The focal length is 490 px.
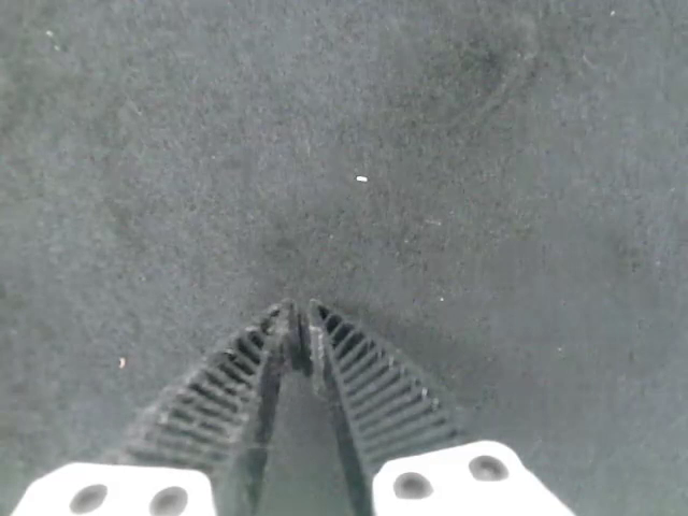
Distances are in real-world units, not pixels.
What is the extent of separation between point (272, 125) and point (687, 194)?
12.9 centimetres

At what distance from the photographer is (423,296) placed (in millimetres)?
138

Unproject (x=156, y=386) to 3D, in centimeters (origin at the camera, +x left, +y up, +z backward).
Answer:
(4.7, -3.5, -12.6)

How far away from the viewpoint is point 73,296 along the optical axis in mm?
120

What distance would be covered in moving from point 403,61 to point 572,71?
5.0 cm

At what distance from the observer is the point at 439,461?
0.254ft

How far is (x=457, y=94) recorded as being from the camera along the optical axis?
134 mm

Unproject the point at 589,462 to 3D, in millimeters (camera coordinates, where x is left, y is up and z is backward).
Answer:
(-79, -67, -155)

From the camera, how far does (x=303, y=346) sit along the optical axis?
0.130 m

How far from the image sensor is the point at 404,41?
130mm

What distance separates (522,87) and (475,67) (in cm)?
1.5

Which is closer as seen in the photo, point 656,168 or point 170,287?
point 170,287

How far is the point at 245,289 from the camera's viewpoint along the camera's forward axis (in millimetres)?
128

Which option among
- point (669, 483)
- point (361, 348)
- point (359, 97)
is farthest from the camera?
point (669, 483)

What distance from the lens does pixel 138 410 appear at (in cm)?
12.6

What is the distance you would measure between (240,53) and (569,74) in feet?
0.302

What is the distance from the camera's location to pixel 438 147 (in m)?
0.134

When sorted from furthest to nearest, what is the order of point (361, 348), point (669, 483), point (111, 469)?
point (669, 483) → point (361, 348) → point (111, 469)

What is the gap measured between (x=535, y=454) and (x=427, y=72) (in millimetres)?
118

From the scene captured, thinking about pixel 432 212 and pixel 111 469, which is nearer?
pixel 111 469

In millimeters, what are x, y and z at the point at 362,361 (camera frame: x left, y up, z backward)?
(-5, -23, -102)

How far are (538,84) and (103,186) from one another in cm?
11.9
